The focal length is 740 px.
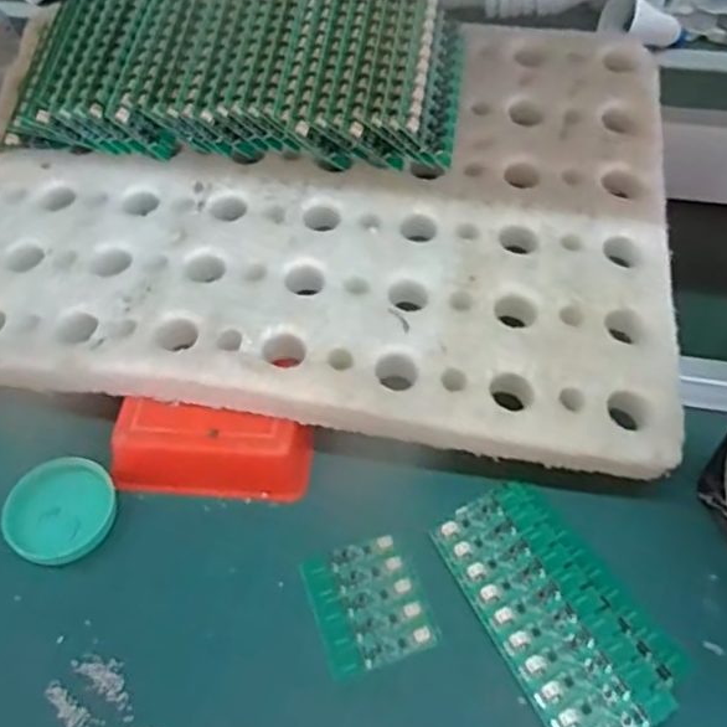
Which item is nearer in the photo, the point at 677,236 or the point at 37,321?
the point at 37,321

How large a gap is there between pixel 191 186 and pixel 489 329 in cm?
25.0

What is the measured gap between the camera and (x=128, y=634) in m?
0.425

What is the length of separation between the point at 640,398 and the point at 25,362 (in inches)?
15.17

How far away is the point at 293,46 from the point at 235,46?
4.5 cm

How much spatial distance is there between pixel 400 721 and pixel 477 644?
2.23 inches

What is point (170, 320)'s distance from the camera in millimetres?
472

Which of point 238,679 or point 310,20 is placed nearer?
point 238,679

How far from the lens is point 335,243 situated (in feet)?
1.687

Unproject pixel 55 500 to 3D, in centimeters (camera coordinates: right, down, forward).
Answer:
(-19.4, 8.3, 46.5)

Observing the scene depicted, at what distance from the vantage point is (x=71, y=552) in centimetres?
44.9

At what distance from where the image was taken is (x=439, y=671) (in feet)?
1.357

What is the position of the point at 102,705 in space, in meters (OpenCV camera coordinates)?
(-0.138, 0.177, 0.402)

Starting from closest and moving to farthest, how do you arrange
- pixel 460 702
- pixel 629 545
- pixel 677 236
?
pixel 460 702 → pixel 629 545 → pixel 677 236

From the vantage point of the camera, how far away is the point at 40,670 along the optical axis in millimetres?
411

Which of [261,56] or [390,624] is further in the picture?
[261,56]

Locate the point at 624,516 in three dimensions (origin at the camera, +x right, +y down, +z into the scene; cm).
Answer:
(15.7, 8.9, 46.6)

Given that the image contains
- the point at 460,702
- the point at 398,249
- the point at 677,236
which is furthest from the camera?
the point at 677,236

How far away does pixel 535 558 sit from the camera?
1.448ft

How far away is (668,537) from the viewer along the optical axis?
0.460m

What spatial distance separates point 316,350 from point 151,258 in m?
0.143

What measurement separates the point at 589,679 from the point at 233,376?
0.251 m

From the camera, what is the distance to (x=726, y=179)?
61.7 cm
